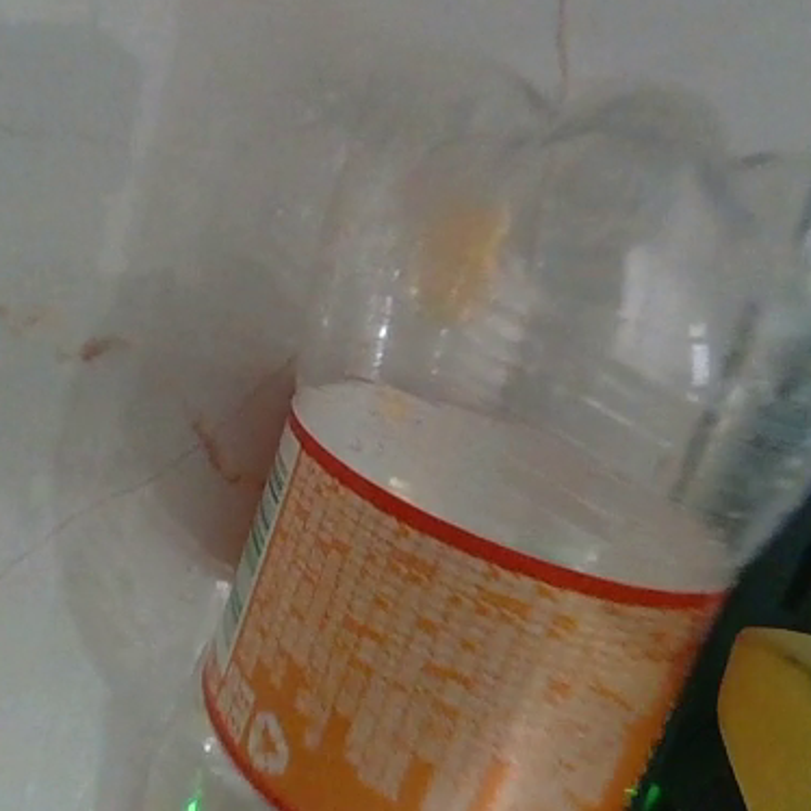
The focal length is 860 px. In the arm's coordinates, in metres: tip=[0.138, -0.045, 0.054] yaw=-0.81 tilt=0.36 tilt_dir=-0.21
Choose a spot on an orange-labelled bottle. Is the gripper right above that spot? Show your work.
Orange-labelled bottle: pixel (475, 649)
Where the gripper would land: (309, 668)
Gap right in the image ≈ 0.013 m
Gap up in the image ≈ 0.008 m
Image right, in the arm's axes = (cos(yaw), sin(yaw)) = (cos(-0.81), sin(-0.81)) = (0.689, -0.724)
Image up, in the arm's axes = (-sin(yaw), cos(yaw)) = (0.724, 0.689)
Move = gap right * image right + gap up * image up = 0.013 * (0.689, -0.724) + 0.008 * (0.724, 0.689) = (0.015, -0.004) m
New position = tip + move = (0.138, -0.045) + (0.015, -0.004) = (0.153, -0.049) m
Length of the move = sqrt(0.015^2 + (-0.004)^2) = 0.016 m
Lined up (within 0.02 m)? 0.016 < 0.02, so yes
